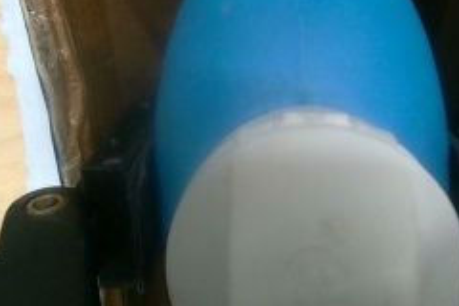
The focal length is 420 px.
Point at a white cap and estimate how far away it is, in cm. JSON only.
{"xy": [316, 240], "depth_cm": 5.4}
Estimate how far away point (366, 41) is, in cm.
7.4
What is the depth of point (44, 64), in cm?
8.1
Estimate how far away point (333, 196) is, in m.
0.056
